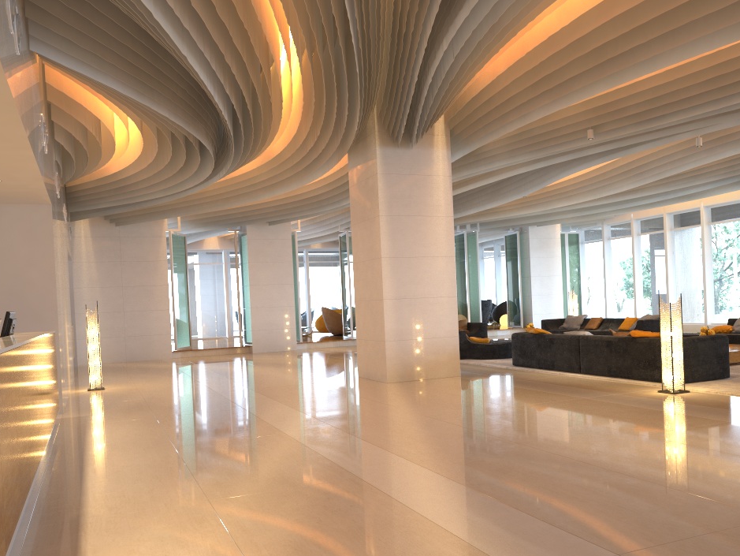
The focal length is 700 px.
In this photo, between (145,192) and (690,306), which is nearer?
(145,192)

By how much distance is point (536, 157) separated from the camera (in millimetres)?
11732

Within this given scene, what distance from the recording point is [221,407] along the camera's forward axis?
8658 mm

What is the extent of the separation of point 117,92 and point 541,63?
4.86 meters

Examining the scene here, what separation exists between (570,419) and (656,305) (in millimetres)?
16127

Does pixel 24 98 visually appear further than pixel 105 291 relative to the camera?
No

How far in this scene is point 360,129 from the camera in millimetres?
10485

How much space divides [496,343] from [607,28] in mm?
7465

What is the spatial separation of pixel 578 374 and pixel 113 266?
12.9 metres

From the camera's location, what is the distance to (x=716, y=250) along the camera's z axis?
18953 mm

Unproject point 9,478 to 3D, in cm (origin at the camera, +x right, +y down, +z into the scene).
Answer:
(-169, 94, 332)

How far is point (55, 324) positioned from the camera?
29.0ft

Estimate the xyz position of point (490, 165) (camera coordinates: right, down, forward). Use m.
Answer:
(2.13, -1.99, 12.39)

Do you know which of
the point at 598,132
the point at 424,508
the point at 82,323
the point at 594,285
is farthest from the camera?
the point at 594,285

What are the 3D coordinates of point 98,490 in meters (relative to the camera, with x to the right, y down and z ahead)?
(-1.84, 1.45, 4.77)

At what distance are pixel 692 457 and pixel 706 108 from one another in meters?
5.95

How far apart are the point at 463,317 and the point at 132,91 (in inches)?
636

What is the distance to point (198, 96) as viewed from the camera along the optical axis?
29.9 feet

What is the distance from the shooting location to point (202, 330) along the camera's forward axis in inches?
1038

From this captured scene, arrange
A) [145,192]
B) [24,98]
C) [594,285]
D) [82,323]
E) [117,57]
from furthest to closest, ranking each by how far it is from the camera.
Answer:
[594,285], [82,323], [145,192], [117,57], [24,98]

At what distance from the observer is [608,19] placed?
683 centimetres

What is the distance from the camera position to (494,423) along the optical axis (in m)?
6.50

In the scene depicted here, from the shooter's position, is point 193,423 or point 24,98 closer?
point 24,98
